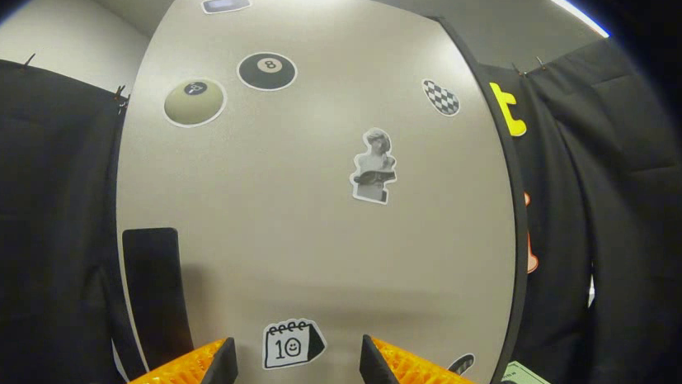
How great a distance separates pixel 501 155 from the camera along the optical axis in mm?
258

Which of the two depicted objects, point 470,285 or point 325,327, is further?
point 470,285

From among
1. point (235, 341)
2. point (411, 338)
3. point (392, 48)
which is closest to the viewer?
point (235, 341)

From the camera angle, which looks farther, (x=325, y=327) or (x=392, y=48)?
(x=392, y=48)

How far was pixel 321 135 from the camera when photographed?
187 millimetres

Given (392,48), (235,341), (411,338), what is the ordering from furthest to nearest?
1. (392,48)
2. (411,338)
3. (235,341)

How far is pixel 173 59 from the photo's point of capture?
16.3cm

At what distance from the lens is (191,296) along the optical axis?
0.13 m

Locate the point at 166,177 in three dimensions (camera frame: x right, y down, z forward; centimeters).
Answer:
(-11.0, -1.5, 14.2)

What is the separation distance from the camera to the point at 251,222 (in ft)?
0.51

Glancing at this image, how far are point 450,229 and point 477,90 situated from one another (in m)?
0.21

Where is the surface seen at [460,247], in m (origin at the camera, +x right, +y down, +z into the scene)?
(0.106, 0.050, 0.210)

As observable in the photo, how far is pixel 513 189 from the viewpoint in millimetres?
249

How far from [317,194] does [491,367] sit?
0.981 ft

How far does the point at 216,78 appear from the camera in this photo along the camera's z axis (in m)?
0.17

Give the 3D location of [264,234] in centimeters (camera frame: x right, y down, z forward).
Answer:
(-4.7, 2.9, 15.6)

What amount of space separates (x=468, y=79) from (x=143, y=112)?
1.108 feet

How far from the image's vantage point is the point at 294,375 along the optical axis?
0.14 meters

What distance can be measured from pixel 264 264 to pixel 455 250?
15.7 centimetres

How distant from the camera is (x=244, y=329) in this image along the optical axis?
0.447 ft

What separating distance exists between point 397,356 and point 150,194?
0.18 meters

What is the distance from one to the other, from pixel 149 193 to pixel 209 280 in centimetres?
7.5

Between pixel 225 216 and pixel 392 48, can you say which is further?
pixel 392 48
